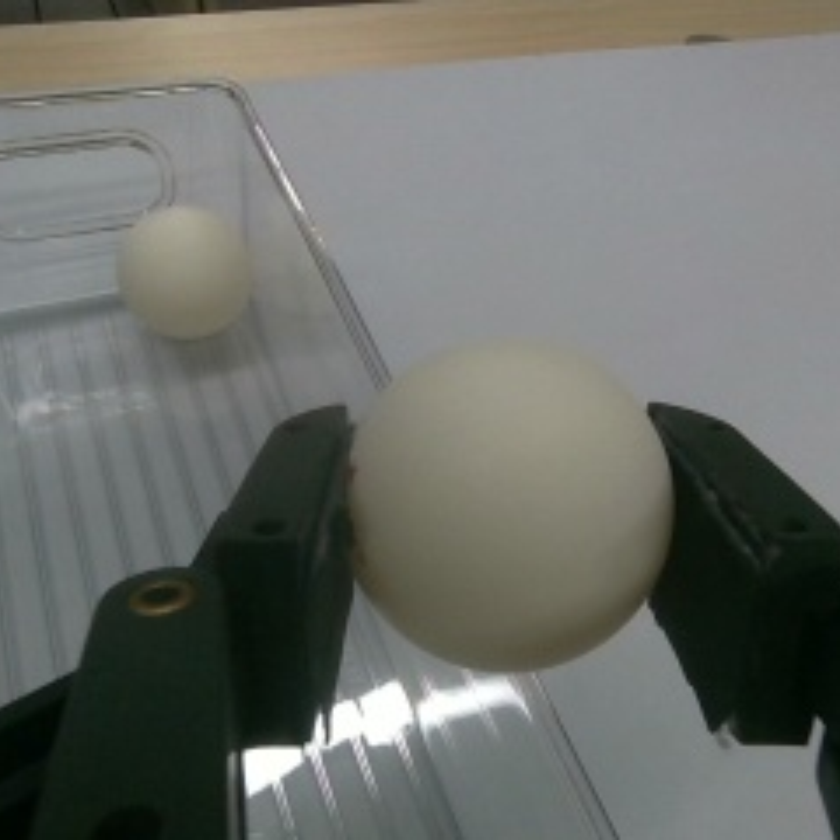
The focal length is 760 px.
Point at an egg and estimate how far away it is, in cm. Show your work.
Pixel: (509, 495)
Edges: (351, 507), (670, 507)
Apparent size = 670 - 351 = 319 px
Actual size ≈ 3.3 cm
Distance = focal length * actual size / apparent size = 760 * 3.3 / 319 = 7.9 cm
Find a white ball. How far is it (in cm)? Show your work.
Pixel: (183, 271)
Edges: (117, 273), (250, 273)
Apparent size = 250 - 117 = 133 px
Actual size ≈ 3.8 cm
Distance = focal length * actual size / apparent size = 760 * 3.8 / 133 = 21.7 cm
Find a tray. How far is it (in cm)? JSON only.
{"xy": [43, 435], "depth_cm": 22.2}
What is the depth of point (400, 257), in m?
0.288
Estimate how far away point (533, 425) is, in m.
0.074
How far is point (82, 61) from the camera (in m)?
0.366
